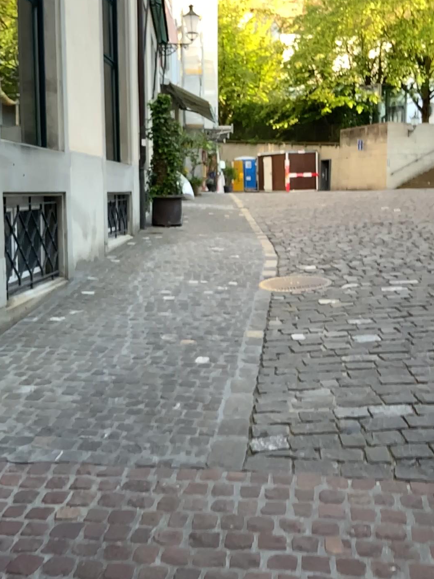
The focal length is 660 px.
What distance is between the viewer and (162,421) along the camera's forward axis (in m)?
3.32

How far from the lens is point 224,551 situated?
7.50 ft

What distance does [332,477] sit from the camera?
2760 millimetres

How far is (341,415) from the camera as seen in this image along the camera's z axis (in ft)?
11.0

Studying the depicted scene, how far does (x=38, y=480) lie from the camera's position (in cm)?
278

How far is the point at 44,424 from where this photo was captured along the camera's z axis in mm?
3300

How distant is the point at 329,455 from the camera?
2.95m

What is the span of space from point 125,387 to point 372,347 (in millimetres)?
1624

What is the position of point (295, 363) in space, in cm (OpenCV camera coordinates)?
(48, 45, 410)

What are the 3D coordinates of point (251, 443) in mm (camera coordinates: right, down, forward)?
(160, 701, 3078)

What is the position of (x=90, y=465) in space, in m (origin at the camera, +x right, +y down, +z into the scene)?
(-0.54, 0.75, 2.90)

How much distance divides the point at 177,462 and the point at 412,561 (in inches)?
42.8

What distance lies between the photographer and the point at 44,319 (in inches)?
198

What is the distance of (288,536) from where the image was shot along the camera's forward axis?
2.36 m
